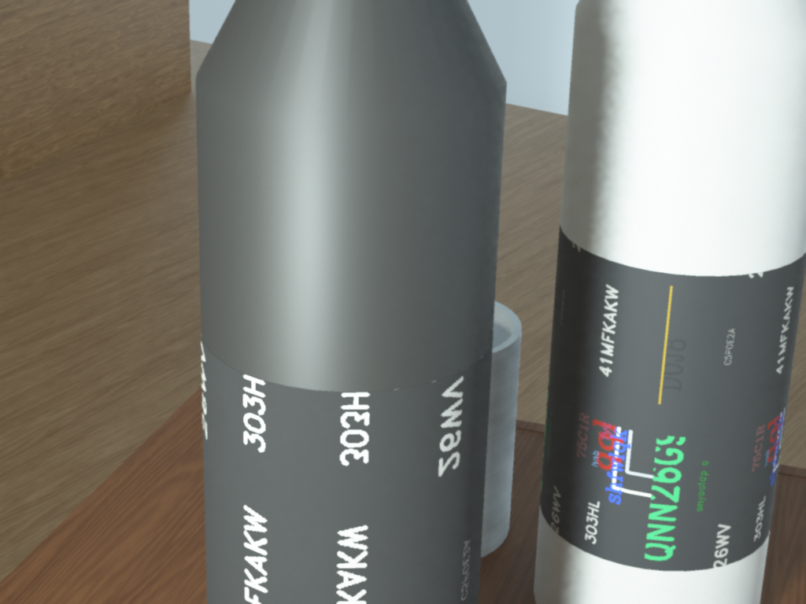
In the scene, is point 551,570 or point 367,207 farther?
point 551,570

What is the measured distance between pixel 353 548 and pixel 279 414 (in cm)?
4.6

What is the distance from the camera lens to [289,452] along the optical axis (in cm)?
45.2

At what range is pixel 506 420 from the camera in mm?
640

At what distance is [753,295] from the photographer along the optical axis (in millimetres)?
537

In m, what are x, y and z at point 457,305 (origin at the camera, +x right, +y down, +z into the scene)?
(0.015, 0.001, 0.446)

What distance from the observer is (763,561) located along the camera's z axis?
1.978ft

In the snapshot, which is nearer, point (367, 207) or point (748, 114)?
point (367, 207)

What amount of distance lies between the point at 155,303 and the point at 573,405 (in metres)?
3.390

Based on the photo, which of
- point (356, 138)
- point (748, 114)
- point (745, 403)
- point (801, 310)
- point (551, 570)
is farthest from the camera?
point (801, 310)

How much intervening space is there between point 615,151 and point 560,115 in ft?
16.584

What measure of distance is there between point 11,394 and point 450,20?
3.125 m

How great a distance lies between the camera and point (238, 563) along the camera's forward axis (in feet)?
1.568

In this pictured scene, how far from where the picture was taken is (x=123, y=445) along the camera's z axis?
322.4cm

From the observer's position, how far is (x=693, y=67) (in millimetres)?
504

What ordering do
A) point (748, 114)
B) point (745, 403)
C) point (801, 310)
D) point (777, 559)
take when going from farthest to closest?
point (801, 310), point (777, 559), point (745, 403), point (748, 114)

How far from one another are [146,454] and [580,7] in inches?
12.20

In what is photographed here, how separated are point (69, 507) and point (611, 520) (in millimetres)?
2537

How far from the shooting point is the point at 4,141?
15.320 ft

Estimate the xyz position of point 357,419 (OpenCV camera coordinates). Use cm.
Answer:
(-1.3, 3.3, 44.6)

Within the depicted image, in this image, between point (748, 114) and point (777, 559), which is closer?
point (748, 114)

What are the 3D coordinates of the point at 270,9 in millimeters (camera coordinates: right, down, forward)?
(-35, -77, 422)

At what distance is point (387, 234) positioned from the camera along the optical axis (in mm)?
426
